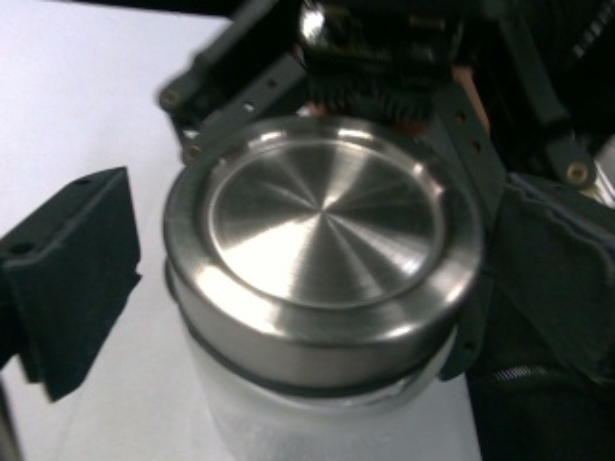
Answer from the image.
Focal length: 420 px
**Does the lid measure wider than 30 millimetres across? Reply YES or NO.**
YES

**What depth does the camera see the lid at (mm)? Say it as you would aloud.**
Ninety-three millimetres

